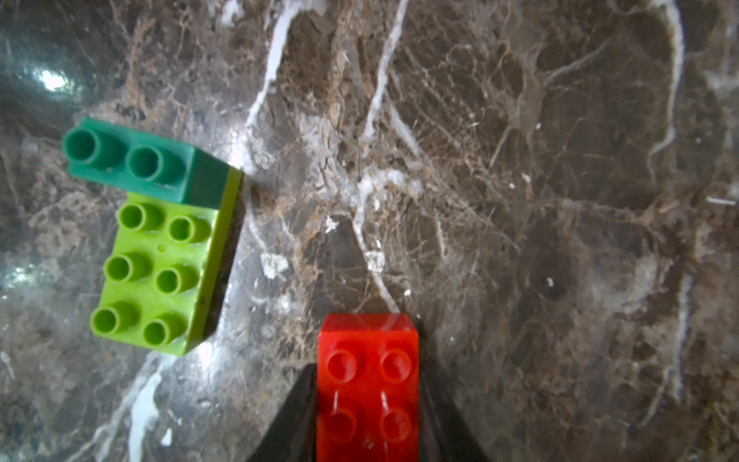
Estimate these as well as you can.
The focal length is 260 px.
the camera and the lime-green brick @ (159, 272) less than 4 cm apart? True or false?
false

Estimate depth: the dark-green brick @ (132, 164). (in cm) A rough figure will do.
around 7 cm

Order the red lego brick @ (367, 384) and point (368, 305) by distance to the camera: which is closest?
the red lego brick @ (367, 384)

